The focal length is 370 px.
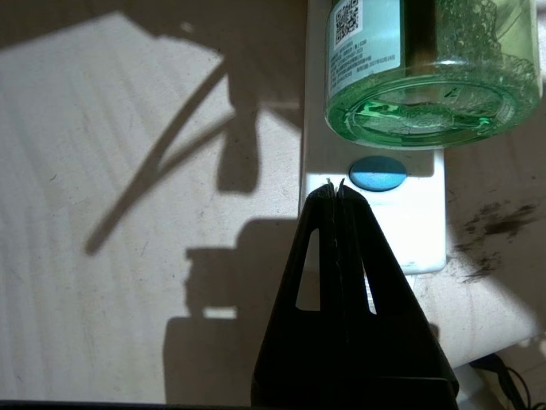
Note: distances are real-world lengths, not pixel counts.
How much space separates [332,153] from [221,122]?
62 millimetres

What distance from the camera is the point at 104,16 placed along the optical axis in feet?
0.620

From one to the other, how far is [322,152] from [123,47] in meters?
0.114

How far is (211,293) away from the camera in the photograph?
0.172 m

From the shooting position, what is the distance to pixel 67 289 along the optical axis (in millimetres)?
173

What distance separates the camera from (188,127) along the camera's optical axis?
18.1 cm

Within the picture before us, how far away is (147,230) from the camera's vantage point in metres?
0.176

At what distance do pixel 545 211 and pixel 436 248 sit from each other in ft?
0.227

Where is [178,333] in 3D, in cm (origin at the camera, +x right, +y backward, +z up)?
(-4.2, -17.0, -5.7)

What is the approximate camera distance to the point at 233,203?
0.176 meters

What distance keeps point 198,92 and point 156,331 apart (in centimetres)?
11.2

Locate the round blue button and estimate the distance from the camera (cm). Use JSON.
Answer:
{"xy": [378, 173], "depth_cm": 14.1}

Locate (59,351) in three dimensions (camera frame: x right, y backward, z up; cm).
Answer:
(-9.3, -16.9, -6.4)

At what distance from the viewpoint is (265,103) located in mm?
182

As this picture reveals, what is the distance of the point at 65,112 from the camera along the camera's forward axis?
18.3 centimetres
